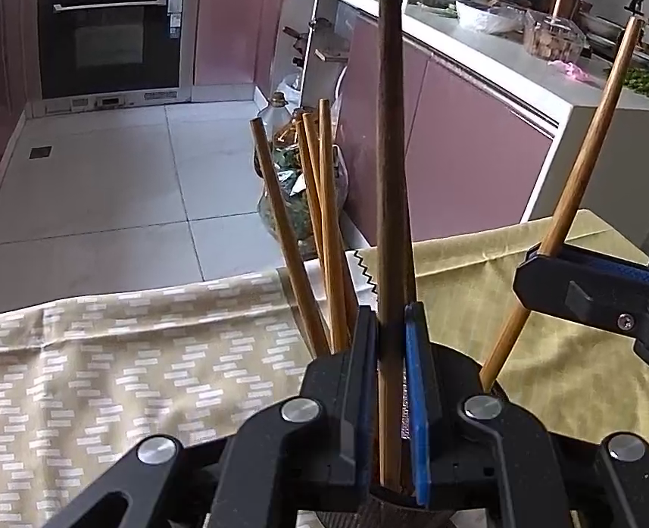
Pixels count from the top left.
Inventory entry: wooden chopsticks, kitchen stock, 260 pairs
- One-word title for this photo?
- Chopsticks
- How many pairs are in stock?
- 260 pairs
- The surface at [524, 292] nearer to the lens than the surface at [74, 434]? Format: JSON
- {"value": true}
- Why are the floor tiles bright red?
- They're pale grey, not red.
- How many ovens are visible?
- One oven
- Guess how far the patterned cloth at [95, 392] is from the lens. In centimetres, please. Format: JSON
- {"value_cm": 27.8}
